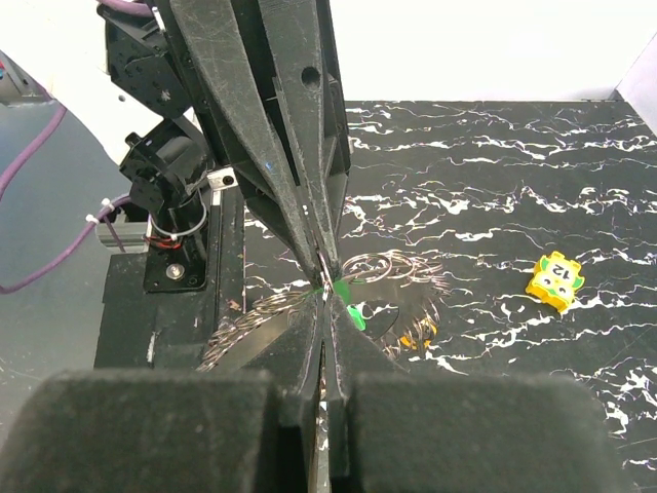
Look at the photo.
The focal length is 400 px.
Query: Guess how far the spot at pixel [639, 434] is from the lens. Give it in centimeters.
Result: The distance from the camera to the spot at pixel [639, 434] is 40.8 cm.
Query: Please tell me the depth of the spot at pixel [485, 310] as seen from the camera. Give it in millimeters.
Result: Seen from the camera, the spot at pixel [485, 310] lies at a depth of 474 mm.
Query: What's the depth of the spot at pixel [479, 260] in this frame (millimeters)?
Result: The spot at pixel [479, 260] lies at roughly 514 mm from the camera.
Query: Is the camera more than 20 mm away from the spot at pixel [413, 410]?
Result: yes
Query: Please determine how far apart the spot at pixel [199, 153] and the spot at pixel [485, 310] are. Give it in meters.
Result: The vector from the spot at pixel [199, 153] to the spot at pixel [485, 310] has a length of 0.364 m.
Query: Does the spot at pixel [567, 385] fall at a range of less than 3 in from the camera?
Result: yes
